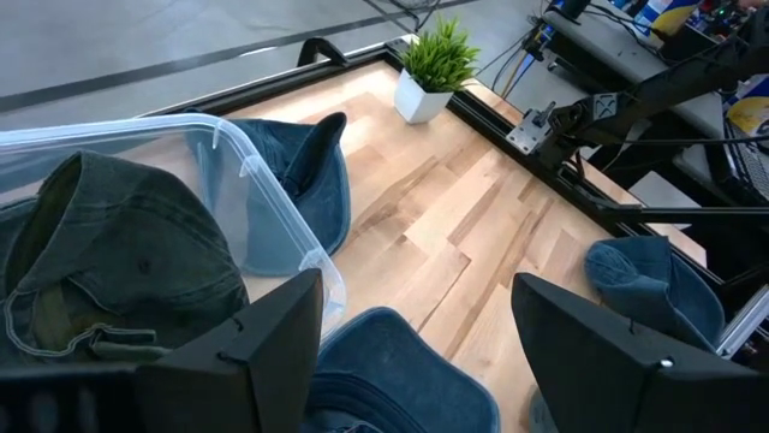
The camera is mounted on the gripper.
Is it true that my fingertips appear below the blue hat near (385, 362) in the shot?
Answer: No.
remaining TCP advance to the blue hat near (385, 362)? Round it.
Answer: 0.20 meters.
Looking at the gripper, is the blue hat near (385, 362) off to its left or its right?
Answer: Left.
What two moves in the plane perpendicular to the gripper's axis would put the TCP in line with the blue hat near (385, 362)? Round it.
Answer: Left by 0.01 meters and down by 0.19 meters.
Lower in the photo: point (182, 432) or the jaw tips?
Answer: Point (182, 432).
